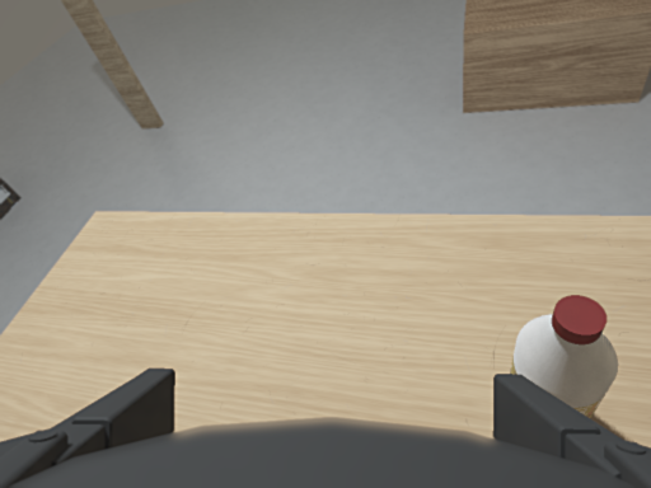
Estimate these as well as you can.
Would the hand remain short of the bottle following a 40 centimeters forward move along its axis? No
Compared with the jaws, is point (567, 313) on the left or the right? right
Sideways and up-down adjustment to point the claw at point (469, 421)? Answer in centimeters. right 13.2, down 12.3
